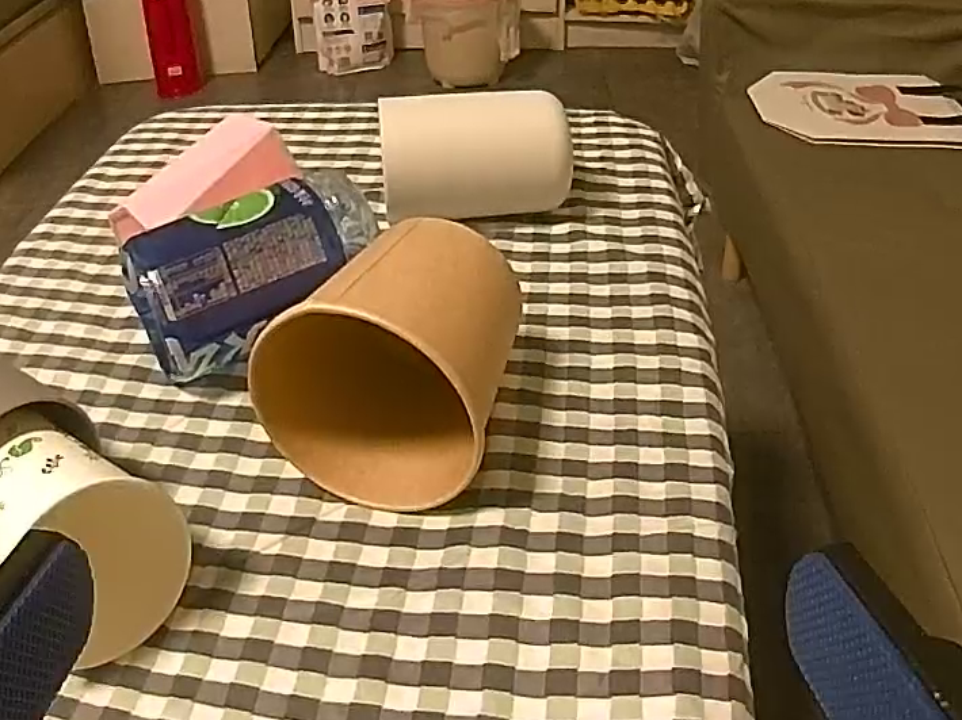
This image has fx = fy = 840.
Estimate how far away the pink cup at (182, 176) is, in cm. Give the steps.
Real size ≈ 9.2 cm
Opposite edges: (123, 200), (281, 138)
Apparent size = √((281 − 123)² + (200 − 138)²) = 170 px
Depth = focal length × real size / apparent size = 840 × 9.2 / 170 = 45.5 cm
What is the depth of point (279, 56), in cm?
215.2
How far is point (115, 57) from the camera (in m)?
2.053
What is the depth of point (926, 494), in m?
0.545
